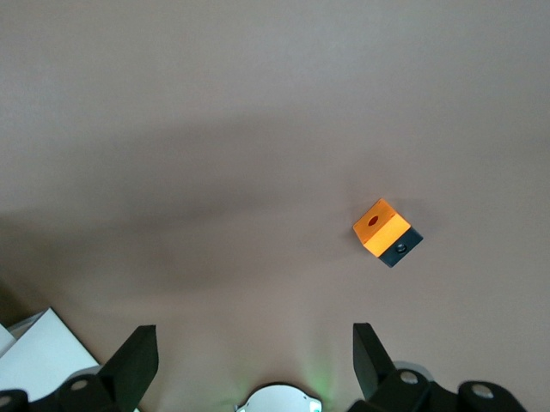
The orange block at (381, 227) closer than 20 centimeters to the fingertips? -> no
